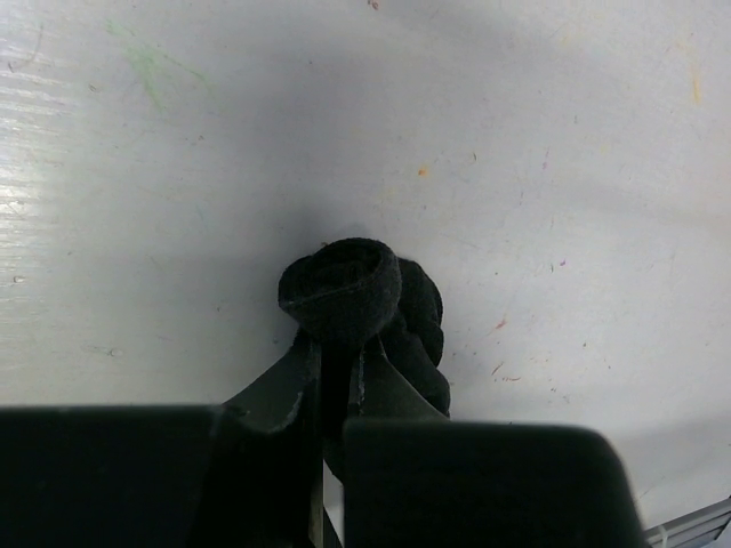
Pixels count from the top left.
In camera coordinates, the spot at (x=387, y=290) has a depth of 12.7 cm.
The spot at (x=374, y=207) has a depth from the camera of 15.6 cm.
Of the spot at (x=575, y=388) and the spot at (x=425, y=91), the one nearer the lens is the spot at (x=425, y=91).
As for the spot at (x=166, y=500) and the spot at (x=495, y=389), the farther away is the spot at (x=495, y=389).
